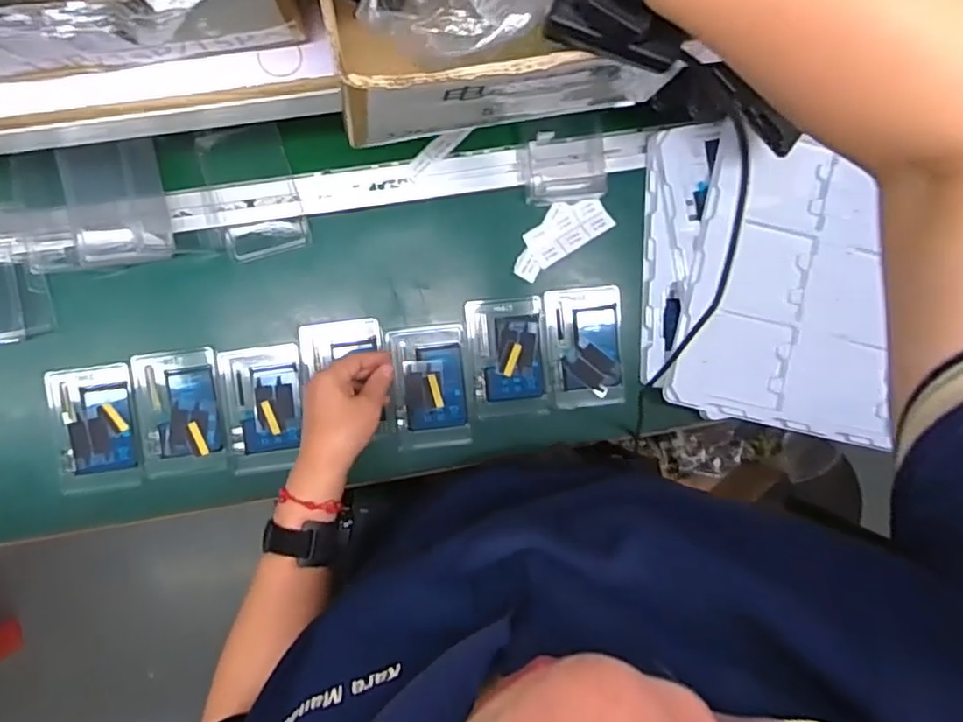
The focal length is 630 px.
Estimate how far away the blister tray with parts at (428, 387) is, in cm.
68.3
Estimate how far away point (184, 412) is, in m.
0.654
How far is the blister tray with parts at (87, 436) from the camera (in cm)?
65.5
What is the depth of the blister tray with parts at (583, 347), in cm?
69.6
